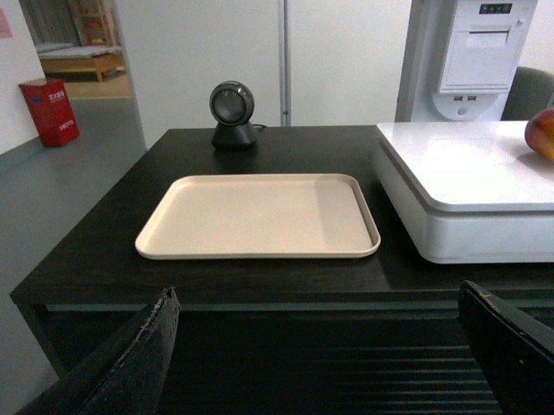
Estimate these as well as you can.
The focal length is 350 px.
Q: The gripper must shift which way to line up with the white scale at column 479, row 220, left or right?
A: From what I can see, right.
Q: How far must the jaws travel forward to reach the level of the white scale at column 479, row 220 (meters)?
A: It's 0.220 m.
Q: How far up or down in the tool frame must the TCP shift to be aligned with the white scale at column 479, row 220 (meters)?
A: Shift 0.112 m down.
